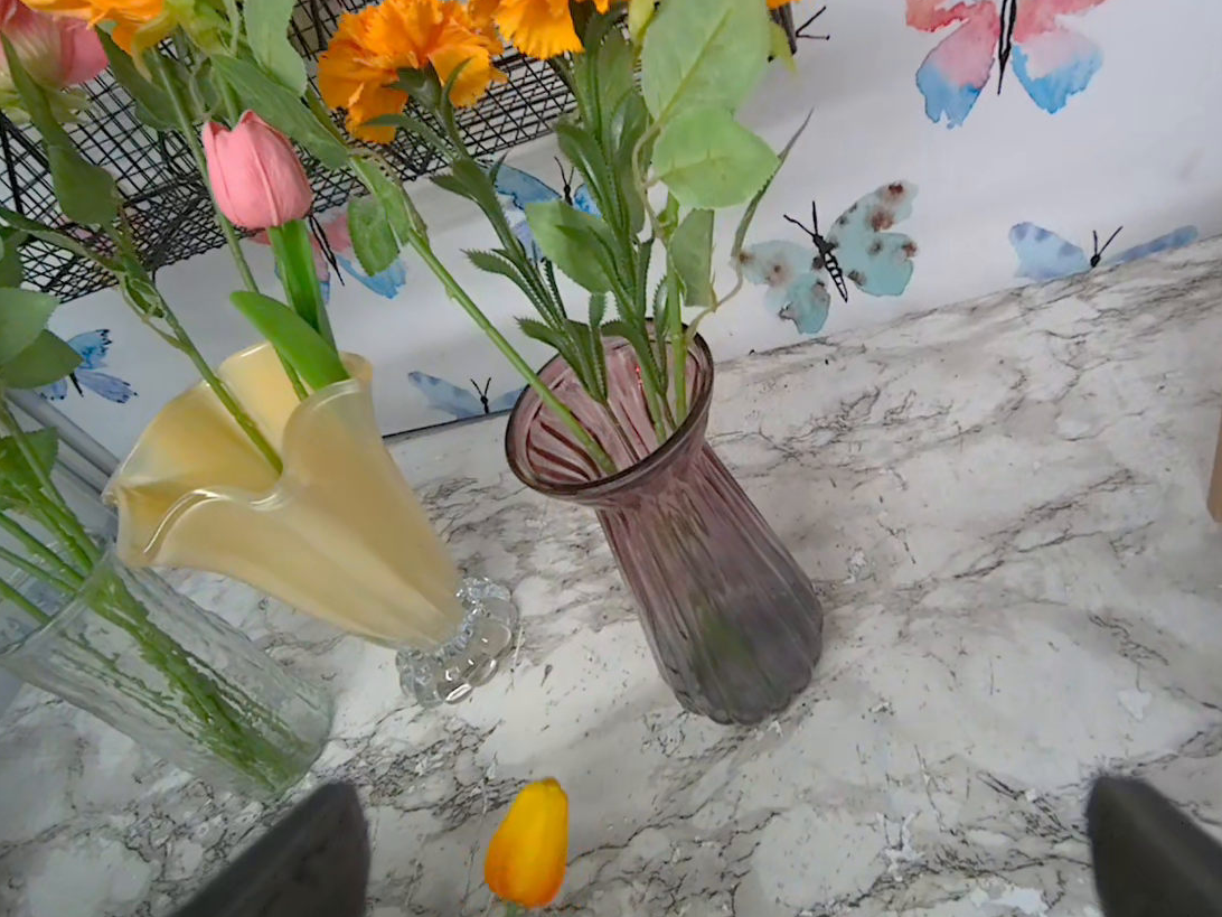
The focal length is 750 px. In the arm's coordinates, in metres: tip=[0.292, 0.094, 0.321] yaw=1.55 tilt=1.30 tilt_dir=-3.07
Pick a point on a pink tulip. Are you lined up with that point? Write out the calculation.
Pink tulip: pixel (260, 181)
Going straight down, the gripper lands: below the picture
Offset right in the picture ≈ -0.197 m
Offset up in the picture ≈ 0.255 m
Picture right, in the arm's axes = (cos(yaw), sin(yaw)) = (cos(1.55), sin(1.55)) = (0.021, 1.000)
Picture up, in the arm's axes = (-sin(yaw), cos(yaw)) = (-1.000, 0.021)
Move = offset right × picture right + offset up × picture up = -0.197 × (0.021, 1.000) + 0.255 × (-1.000, 0.021) = (-0.259, -0.192) m
Target = tip + move = (0.292, 0.094) + (-0.259, -0.192) = (0.033, -0.098) m
Distance to move = √((-0.259)² + (-0.192)²) = 0.322 m
Lined up (within 0.02 m)? 0.322 ≥ 0.02, so no
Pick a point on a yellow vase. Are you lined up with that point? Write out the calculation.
Yellow vase: pixel (319, 532)
Going straight down, the gripper lands: below the picture
Offset right in the picture ≈ -0.253 m
Offset up in the picture ≈ 0.203 m
Picture right, in the arm's axes = (cos(yaw), sin(yaw)) = (cos(1.55), sin(1.55)) = (0.021, 1.000)
Picture up, in the arm's axes = (-sin(yaw), cos(yaw)) = (-1.000, 0.021)
Move = offset right × picture right + offset up × picture up = -0.253 × (0.021, 1.000) + 0.203 × (-1.000, 0.021) = (-0.208, -0.249) m
Target = tip + move = (0.292, 0.094) + (-0.208, -0.249) = (0.084, -0.155) m
Distance to move = √((-0.208)² + (-0.249)²) = 0.324 m
Lined up (within 0.02 m)? 0.324 ≥ 0.02, so no
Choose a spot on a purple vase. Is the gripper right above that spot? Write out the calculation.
Purple vase: pixel (722, 592)
Going straight down, the gripper lands: below the picture
Offset right in the picture ≈ -0.064 m
Offset up in the picture ≈ 0.181 m
Picture right, in the arm's axes = (cos(yaw), sin(yaw)) = (cos(1.55), sin(1.55)) = (0.021, 1.000)
Picture up, in the arm's axes = (-sin(yaw), cos(yaw)) = (-1.000, 0.021)
Move = offset right × picture right + offset up × picture up = -0.064 × (0.021, 1.000) + 0.181 × (-1.000, 0.021) = (-0.182, -0.060) m
Target = tip + move = (0.292, 0.094) + (-0.182, -0.060) = (0.110, 0.034) m
Distance to move = √((-0.182)² + (-0.060)²) = 0.192 m
Lined up (within 0.02 m)? 0.192 ≥ 0.02, so no
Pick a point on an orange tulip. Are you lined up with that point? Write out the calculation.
Orange tulip: pixel (528, 849)
Going straight down, the gripper lands: below the picture
Offset right in the picture ≈ -0.186 m
Offset up in the picture ≈ 0.101 m
Picture right, in the arm's axes = (cos(yaw), sin(yaw)) = (cos(1.55), sin(1.55)) = (0.021, 1.000)
Picture up, in the arm's axes = (-sin(yaw), cos(yaw)) = (-1.000, 0.021)
Move = offset right × picture right + offset up × picture up = -0.186 × (0.021, 1.000) + 0.101 × (-1.000, 0.021) = (-0.105, -0.184) m
Target = tip + move = (0.292, 0.094) + (-0.105, -0.184) = (0.187, -0.090) m
Distance to move = √((-0.105)² + (-0.184)²) = 0.212 m
Lined up (within 0.02 m)? 0.212 ≥ 0.02, so no
